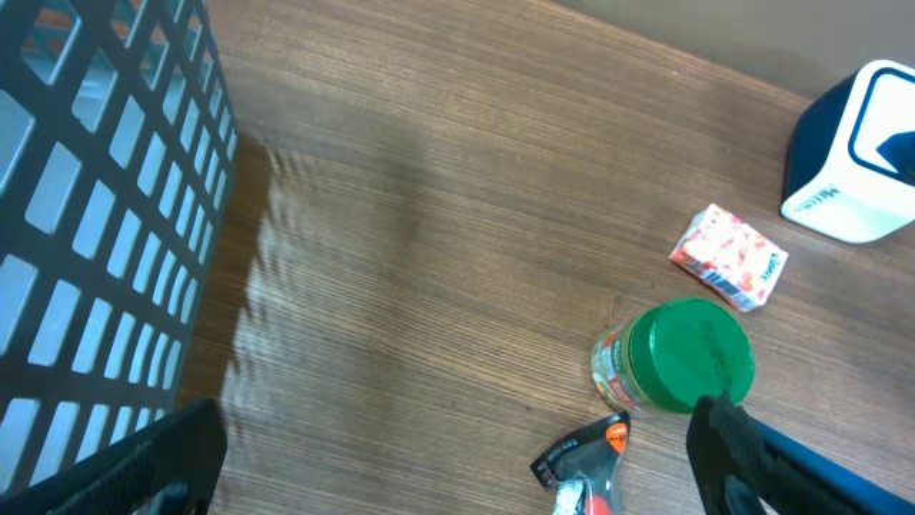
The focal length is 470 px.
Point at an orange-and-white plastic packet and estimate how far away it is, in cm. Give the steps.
Pixel: (722, 251)
Opposite edges: (690, 228), (772, 288)
Apparent size = sqrt((772 - 690)^2 + (288 - 228)^2) = 102 px
Real size ≈ 7.6 cm
Distance from the camera = focal length * real size / apparent size = 470 * 7.6 / 102 = 35.0 cm
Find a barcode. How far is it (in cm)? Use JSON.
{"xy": [709, 278], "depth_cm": 36.7}
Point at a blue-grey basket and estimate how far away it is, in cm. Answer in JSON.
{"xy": [119, 136], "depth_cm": 16.9}
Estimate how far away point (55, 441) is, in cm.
15.9
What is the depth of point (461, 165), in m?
0.384
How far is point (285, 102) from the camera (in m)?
0.380
